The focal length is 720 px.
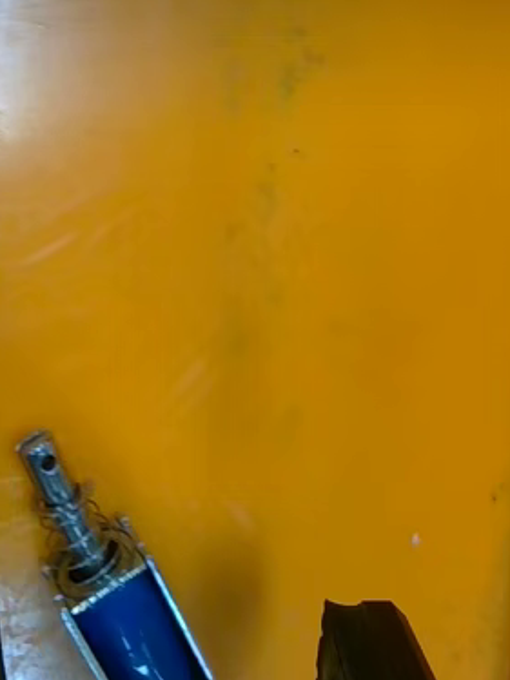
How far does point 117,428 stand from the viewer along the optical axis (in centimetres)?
11.1

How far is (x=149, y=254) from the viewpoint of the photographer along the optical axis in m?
0.105

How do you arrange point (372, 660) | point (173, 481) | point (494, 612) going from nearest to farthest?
point (372, 660) < point (173, 481) < point (494, 612)

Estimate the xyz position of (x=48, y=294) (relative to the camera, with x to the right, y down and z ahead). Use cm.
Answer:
(-3.0, -0.6, 10.0)

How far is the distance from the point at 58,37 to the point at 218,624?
102 mm

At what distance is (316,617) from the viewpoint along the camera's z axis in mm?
143

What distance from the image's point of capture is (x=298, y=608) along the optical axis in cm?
14.0

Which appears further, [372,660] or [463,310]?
[463,310]

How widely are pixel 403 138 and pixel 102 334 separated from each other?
60mm

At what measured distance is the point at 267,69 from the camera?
10.6 cm

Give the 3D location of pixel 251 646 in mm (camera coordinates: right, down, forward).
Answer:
(-1, 57, 137)

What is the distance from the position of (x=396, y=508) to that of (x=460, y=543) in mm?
20

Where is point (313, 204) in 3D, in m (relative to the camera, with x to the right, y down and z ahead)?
(0.009, -0.022, 0.116)

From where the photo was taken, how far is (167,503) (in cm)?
11.9

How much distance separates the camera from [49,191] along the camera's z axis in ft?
0.314

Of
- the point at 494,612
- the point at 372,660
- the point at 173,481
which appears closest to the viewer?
the point at 372,660

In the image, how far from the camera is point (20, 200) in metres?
0.094

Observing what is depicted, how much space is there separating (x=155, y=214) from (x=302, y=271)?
0.091 ft

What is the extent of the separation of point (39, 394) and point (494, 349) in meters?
0.088

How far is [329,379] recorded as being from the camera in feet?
0.420

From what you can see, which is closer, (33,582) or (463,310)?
(33,582)

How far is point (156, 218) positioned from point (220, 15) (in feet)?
0.101

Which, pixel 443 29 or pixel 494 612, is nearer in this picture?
pixel 443 29
